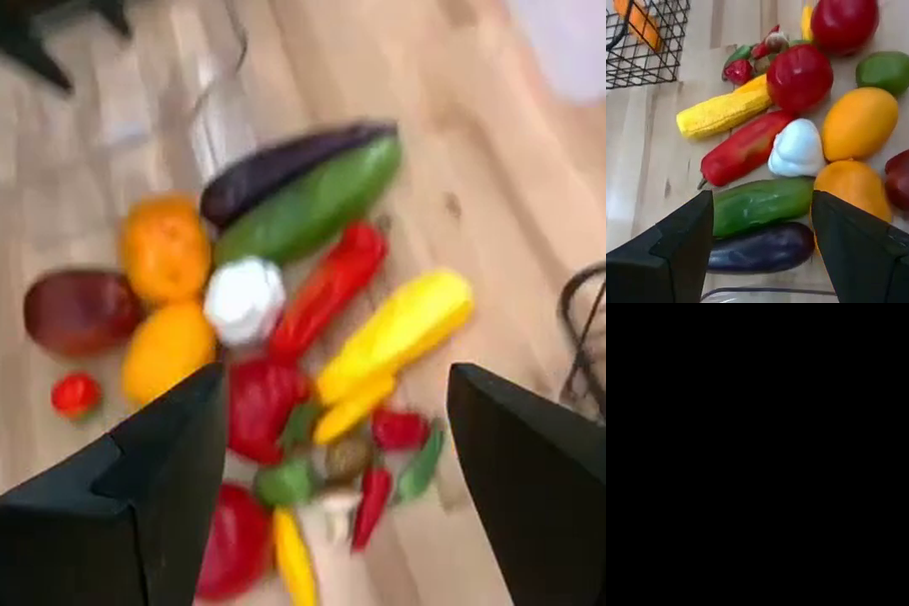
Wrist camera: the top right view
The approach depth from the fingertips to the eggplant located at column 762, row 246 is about 11 centimeters.
